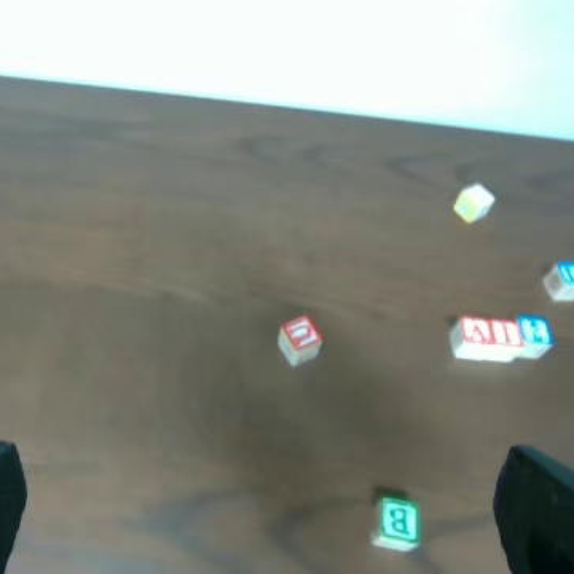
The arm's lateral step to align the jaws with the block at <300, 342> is 4 centimetres right.
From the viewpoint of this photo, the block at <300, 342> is 49 centimetres away.
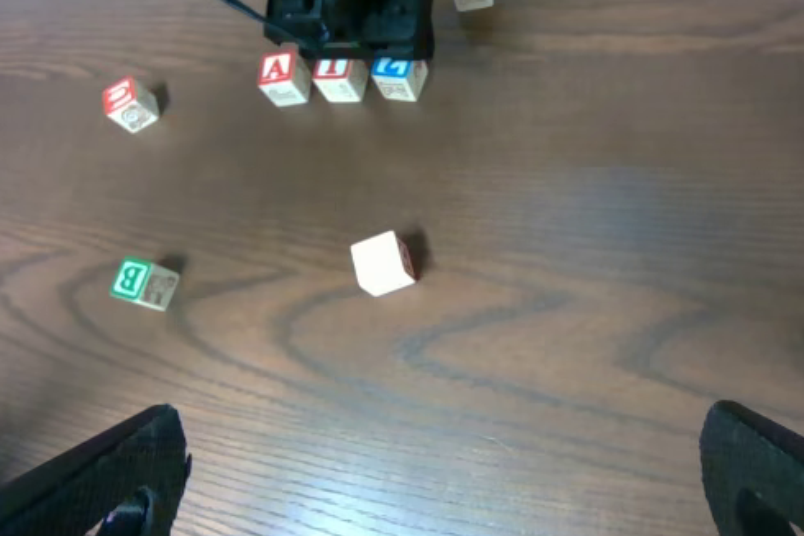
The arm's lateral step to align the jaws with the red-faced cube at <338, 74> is 7 centimetres left.
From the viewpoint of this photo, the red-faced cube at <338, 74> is 40 centimetres away.
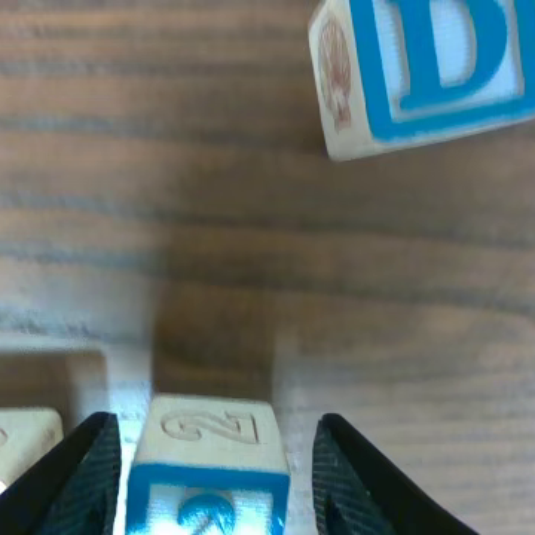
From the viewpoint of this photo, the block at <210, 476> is 9 centimetres away.
